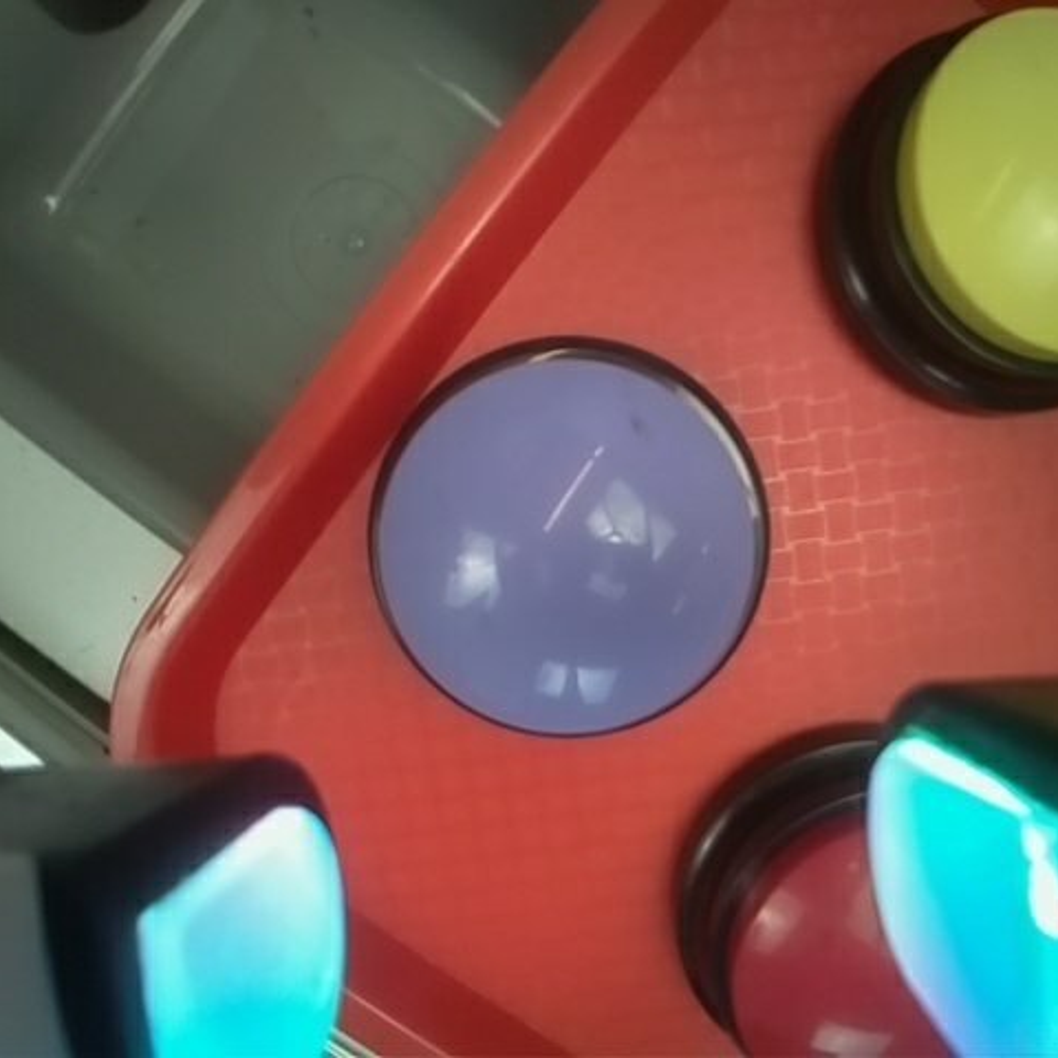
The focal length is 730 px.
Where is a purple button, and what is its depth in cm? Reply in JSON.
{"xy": [571, 512], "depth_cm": 13.1}
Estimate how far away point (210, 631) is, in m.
0.158
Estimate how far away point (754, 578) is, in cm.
13.6
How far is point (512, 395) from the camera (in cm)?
13.2
